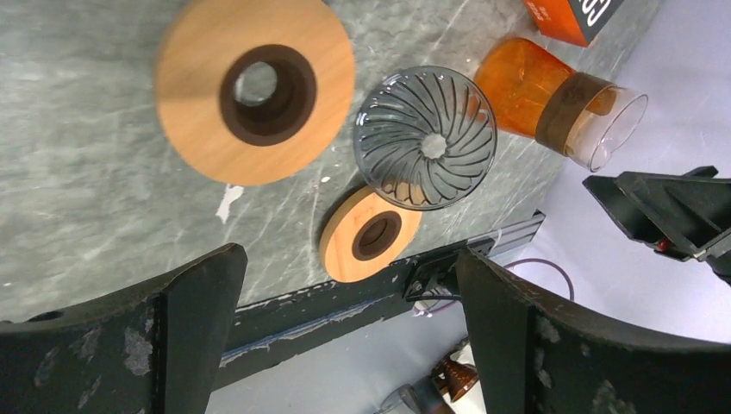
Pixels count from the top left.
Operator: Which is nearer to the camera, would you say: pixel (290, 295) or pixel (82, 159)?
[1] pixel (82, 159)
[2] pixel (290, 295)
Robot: [1]
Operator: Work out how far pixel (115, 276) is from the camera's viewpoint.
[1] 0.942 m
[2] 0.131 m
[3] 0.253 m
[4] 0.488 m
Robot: [3]
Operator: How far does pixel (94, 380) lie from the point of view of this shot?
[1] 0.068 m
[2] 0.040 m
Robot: [1]
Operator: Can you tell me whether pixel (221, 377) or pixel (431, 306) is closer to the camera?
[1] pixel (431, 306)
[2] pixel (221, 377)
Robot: [2]
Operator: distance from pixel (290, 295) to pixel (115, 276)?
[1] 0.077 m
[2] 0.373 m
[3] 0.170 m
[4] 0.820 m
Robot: [3]
